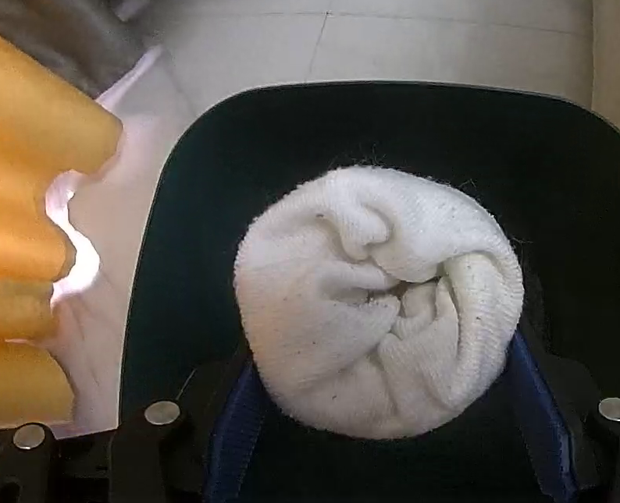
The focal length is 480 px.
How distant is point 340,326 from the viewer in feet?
0.32

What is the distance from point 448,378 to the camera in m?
0.09

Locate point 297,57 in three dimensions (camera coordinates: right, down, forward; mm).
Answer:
(-19, -227, 534)

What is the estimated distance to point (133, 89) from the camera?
2.059 feet

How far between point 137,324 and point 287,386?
0.14m

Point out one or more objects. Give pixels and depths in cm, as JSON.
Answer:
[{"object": "balled white sock", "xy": [383, 299], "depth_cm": 10.1}]

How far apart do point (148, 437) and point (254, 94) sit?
0.16m

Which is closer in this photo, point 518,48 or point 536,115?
point 536,115

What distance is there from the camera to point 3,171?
513mm

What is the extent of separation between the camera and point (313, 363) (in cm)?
9.8

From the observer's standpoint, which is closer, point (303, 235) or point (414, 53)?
point (303, 235)

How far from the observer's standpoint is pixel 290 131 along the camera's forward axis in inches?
9.02

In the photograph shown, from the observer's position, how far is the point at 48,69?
1.582ft

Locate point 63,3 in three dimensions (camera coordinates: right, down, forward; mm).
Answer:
(-312, -281, 468)

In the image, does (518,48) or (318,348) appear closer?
(318,348)

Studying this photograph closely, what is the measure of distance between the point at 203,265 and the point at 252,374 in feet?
0.51

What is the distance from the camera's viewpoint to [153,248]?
21.8 centimetres

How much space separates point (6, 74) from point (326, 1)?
39.2cm
